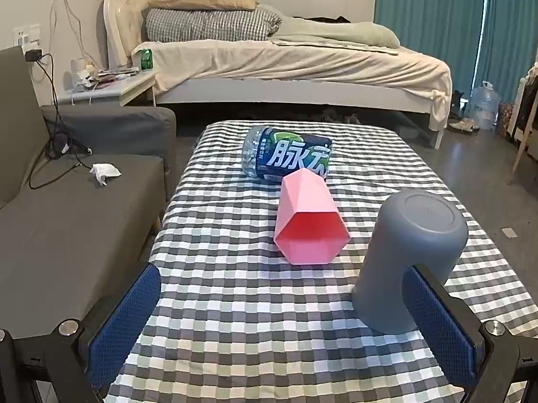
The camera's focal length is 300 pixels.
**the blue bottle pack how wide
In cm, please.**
About 6cm.

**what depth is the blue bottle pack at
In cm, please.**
Its depth is about 37cm.

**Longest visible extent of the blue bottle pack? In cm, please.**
Around 11cm long.

